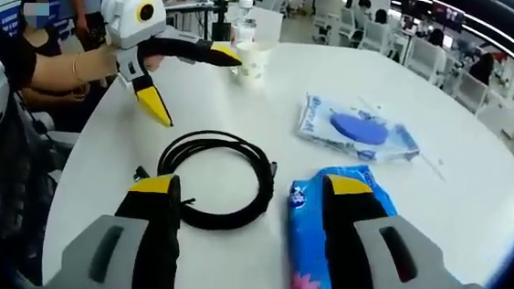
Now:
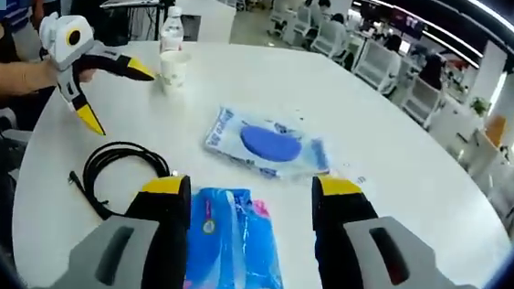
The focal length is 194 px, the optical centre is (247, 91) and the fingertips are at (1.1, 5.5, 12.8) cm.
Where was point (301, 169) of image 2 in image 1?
[393, 150]
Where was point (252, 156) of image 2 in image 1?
[349, 140]
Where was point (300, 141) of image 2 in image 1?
[386, 126]
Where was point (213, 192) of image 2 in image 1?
[338, 170]
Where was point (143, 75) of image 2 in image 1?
[229, 59]
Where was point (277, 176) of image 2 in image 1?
[374, 158]
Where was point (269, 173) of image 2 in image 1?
[367, 155]
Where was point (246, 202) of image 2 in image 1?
[371, 177]
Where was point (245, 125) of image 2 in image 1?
[332, 113]
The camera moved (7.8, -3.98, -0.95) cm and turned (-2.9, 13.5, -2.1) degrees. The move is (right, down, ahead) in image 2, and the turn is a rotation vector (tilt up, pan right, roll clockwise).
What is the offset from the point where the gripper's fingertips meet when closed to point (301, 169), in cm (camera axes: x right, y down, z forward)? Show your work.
Match in image 1: (393, 150)
Lens distortion: too large to triangulate
Depth by eye ≈ 28.3 cm
Right of the camera ≈ 8.4 cm
Down from the camera ≈ 12.3 cm
Offset = (right, down, depth) - fingertips = (8.4, 12.3, 28.3) - (1.1, 5.5, 12.8) = (7.3, 6.8, 15.5) cm
Between the fingers? no
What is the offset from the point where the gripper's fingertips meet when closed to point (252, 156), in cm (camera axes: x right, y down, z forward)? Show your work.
Match in image 1: (349, 140)
Lens distortion: too large to triangulate
Depth by eye ≈ 29.6 cm
Right of the camera ≈ 0.7 cm
Down from the camera ≈ 10.3 cm
Offset = (right, down, depth) - fingertips = (0.7, 10.3, 29.6) - (1.1, 5.5, 12.8) = (-0.4, 4.8, 16.8) cm
Between the fingers? no
